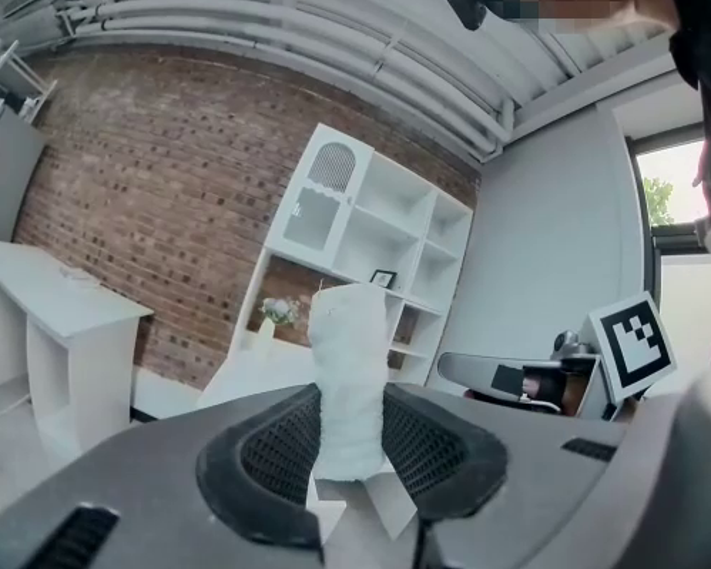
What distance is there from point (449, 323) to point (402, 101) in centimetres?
161.7

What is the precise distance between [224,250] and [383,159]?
3.225 feet

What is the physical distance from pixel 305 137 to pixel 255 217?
0.60 meters

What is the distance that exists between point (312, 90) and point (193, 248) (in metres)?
1.31

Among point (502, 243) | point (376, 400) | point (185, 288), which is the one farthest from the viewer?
point (502, 243)

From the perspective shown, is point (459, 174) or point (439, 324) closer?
point (439, 324)

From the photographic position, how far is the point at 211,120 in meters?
0.96

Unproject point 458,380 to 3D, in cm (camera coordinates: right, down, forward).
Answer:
(9.0, 8.5, 17.2)

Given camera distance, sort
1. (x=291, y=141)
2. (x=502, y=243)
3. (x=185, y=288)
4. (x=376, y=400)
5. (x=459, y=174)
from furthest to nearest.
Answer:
(x=459, y=174) → (x=502, y=243) → (x=291, y=141) → (x=185, y=288) → (x=376, y=400)

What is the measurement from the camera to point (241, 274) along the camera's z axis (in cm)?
109.3

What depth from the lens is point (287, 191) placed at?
84.6cm

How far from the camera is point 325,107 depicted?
3.884 feet

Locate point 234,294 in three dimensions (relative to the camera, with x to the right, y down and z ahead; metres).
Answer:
(-0.664, 0.059, 1.084)

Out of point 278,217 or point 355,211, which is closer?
point 278,217

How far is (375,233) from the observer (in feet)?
4.02

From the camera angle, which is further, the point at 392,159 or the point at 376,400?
the point at 392,159

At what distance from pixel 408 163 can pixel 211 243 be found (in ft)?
4.53

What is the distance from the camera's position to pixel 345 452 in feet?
0.33

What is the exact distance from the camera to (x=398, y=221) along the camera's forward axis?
4.211 feet

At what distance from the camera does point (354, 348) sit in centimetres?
10.5

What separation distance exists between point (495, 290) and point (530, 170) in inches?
35.86

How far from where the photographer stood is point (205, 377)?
1.04m

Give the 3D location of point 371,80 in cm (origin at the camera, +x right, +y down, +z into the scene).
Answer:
(11.3, -136.2, 109.5)
